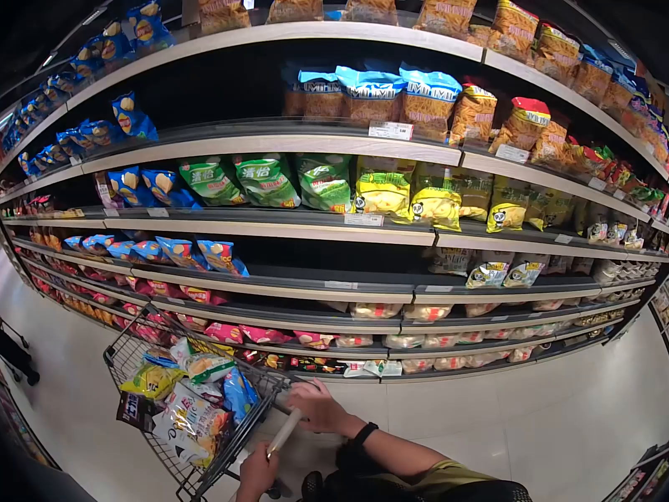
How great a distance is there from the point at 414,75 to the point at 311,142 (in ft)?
0.866

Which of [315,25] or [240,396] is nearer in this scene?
[315,25]

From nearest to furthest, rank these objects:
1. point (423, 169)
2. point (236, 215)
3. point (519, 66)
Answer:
point (519, 66) < point (423, 169) < point (236, 215)

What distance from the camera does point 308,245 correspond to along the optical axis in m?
1.962

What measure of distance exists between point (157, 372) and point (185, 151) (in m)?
0.650

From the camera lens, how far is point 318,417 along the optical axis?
47.6cm

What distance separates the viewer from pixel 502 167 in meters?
0.514

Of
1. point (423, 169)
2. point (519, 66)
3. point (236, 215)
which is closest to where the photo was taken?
point (519, 66)

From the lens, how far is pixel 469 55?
1.140 ft

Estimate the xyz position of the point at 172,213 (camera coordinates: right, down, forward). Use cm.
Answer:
(-52.3, -11.6, 70.7)

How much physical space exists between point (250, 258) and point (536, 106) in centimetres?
197.1

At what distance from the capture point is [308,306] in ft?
3.342

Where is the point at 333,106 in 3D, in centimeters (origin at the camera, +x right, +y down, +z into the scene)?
(-0.6, -32.2, 51.3)

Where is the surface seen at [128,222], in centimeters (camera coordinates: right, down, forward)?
(-86.6, -10.8, 81.9)

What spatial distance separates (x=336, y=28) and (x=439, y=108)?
0.867 ft

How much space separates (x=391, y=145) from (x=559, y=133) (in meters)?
0.492

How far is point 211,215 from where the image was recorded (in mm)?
729

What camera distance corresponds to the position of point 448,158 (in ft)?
1.693

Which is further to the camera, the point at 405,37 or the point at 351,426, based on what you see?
the point at 351,426

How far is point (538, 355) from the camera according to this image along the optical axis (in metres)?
1.321

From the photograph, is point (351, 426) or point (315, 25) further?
point (351, 426)

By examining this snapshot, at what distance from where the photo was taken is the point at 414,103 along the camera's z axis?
1.506 ft

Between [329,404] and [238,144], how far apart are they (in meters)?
0.614
